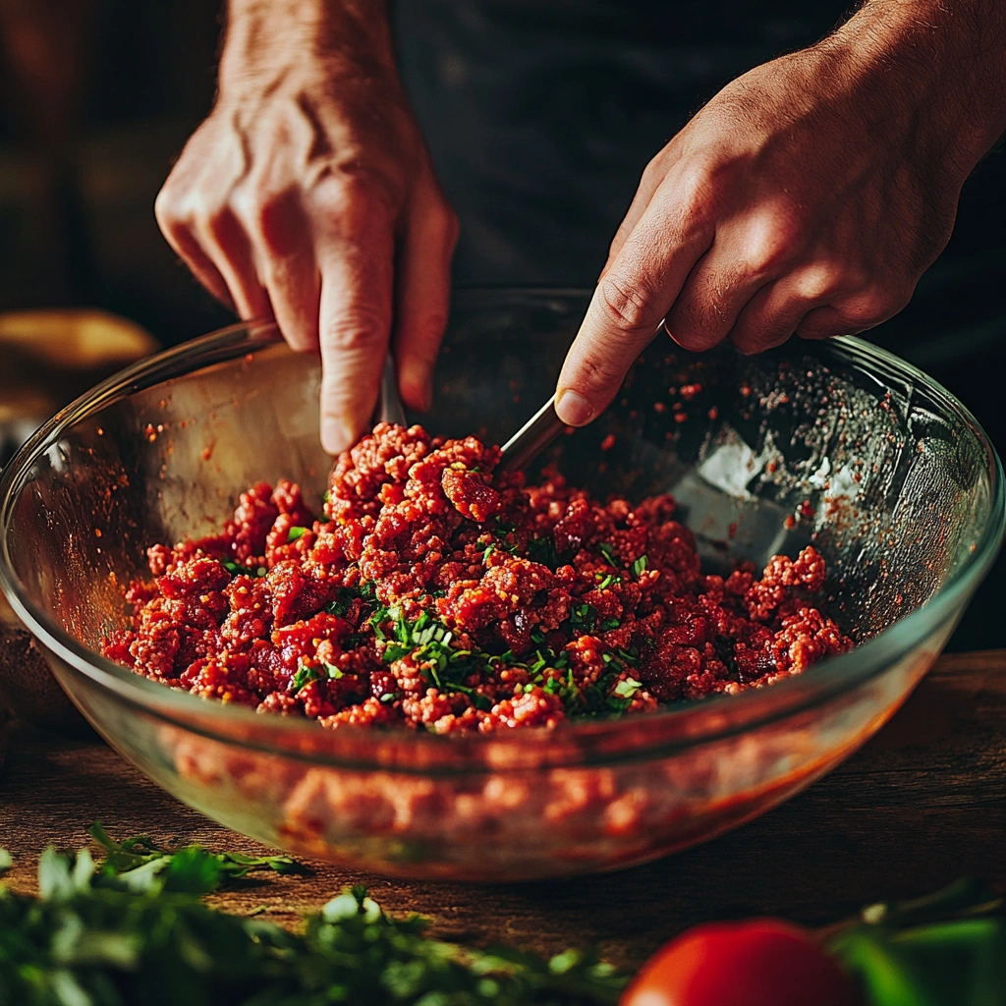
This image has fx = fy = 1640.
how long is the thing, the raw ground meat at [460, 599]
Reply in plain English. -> Probably 0.218 m.
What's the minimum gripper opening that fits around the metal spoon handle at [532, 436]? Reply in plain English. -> About 0.010 m across.
